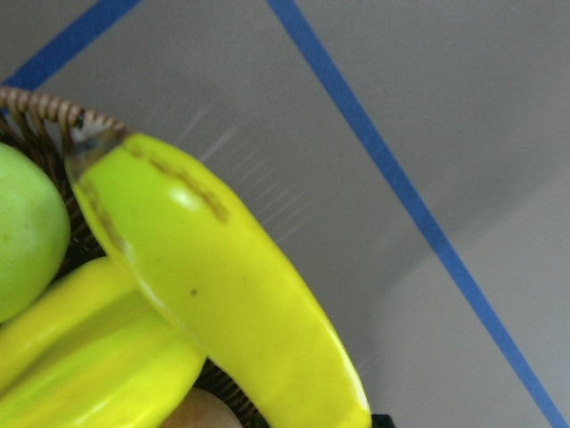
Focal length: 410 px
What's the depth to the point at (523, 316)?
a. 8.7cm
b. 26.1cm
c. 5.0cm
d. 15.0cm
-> b
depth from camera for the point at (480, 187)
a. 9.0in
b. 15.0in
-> a
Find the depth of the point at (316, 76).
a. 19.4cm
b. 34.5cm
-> a
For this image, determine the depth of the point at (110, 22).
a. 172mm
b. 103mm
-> a
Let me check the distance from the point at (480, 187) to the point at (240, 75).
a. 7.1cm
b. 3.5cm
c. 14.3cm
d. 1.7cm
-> c
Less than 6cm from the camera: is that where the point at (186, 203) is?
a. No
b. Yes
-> a
